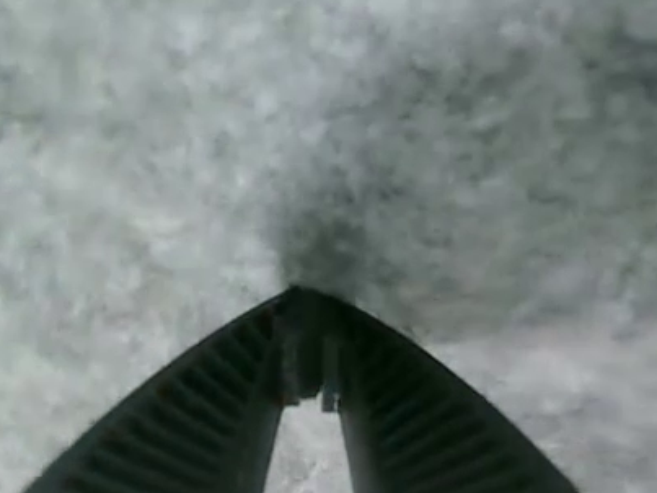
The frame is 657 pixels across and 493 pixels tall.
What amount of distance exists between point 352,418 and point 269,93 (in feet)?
0.16

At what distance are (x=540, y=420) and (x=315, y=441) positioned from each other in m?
0.04

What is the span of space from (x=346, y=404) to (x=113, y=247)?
1.89 inches

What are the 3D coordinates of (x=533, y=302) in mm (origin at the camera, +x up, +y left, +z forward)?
(-9, -33, 118)

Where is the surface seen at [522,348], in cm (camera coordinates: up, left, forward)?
(-1.7, -3.3, 12.4)

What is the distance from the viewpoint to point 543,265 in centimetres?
11.3

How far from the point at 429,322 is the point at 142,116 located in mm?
57

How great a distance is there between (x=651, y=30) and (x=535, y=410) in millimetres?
72

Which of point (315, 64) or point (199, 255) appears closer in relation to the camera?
point (315, 64)

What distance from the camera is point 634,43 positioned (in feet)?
0.29

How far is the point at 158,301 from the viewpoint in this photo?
134 millimetres

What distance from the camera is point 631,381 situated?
12.4cm

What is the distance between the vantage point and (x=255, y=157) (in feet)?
0.36

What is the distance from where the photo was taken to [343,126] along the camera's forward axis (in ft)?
0.34

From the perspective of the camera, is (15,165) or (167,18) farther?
(15,165)

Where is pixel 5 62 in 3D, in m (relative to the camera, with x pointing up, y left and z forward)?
(0.027, 0.047, 0.109)

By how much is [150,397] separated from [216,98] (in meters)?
0.04

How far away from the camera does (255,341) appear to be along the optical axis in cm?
11.7

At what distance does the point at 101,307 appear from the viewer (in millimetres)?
137

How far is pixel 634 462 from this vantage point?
5.36 inches

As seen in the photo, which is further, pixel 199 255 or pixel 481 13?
pixel 199 255
